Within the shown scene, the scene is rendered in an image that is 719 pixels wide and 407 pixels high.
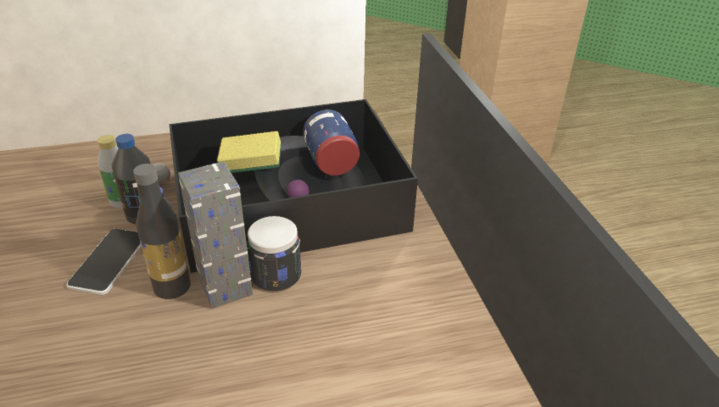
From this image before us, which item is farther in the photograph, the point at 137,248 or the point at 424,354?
the point at 137,248

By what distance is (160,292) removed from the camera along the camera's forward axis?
97.1cm

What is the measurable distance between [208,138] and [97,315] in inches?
16.56

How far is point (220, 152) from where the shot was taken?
111.3cm

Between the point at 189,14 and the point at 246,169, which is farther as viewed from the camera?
the point at 189,14

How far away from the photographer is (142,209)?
0.887 metres

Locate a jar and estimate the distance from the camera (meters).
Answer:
(331, 142), 1.107 meters

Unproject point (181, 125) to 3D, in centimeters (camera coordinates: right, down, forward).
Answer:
(-34.7, -15.2, 118.5)

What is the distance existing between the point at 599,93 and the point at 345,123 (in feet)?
8.137

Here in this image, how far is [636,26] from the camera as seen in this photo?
10.978 ft

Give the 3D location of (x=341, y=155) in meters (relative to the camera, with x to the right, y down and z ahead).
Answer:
(-0.034, -0.089, 1.131)

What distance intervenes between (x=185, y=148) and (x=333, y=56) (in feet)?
1.657

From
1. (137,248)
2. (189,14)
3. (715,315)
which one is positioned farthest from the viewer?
(715,315)

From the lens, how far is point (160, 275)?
3.106ft

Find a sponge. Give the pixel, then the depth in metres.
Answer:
(251, 152), 1.101 metres

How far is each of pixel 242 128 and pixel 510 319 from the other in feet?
2.114

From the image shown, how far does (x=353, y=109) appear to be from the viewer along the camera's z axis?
1279 millimetres

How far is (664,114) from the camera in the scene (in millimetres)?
3065

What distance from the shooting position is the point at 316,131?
113.9 cm
